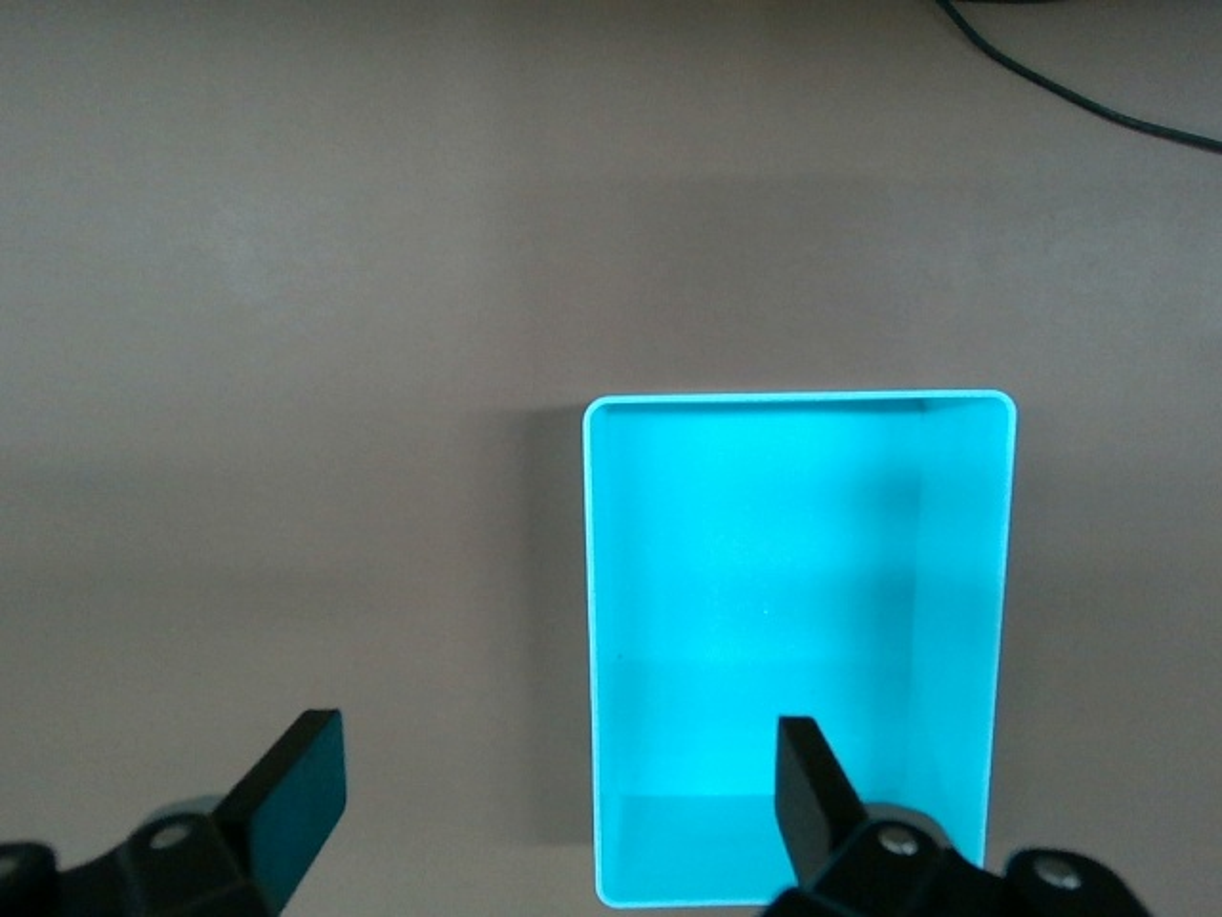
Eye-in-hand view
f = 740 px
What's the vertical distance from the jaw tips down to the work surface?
around 358mm
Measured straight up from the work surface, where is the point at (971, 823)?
around 91mm
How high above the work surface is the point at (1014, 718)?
around 0mm
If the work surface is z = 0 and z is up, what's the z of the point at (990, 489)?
around 85mm
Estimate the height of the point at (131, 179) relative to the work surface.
around 0mm
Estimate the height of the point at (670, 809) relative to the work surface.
around 17mm
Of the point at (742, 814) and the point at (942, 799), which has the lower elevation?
the point at (742, 814)
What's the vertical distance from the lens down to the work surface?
around 512mm
